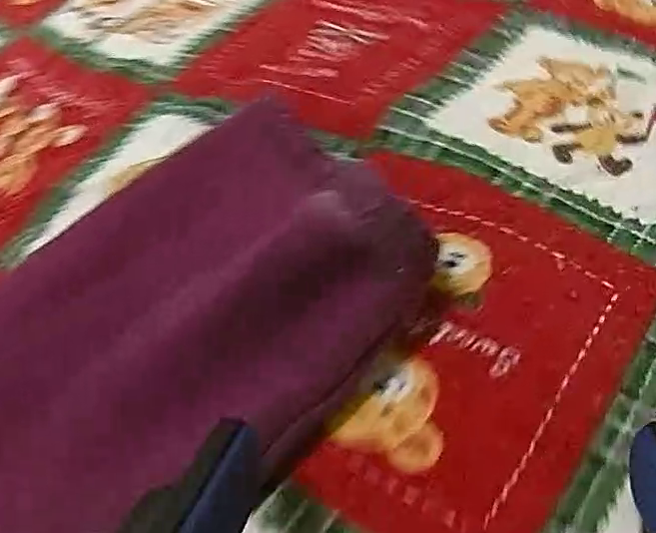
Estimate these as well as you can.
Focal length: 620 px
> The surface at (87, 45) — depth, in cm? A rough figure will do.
approx. 27 centimetres
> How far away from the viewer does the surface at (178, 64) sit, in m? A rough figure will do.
approx. 0.24 metres
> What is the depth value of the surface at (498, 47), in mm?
approx. 208 millimetres
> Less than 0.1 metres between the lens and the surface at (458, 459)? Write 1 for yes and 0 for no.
0
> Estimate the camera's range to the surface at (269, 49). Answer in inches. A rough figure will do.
approx. 9 inches
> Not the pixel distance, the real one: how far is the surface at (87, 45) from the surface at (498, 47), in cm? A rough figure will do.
approx. 19 centimetres
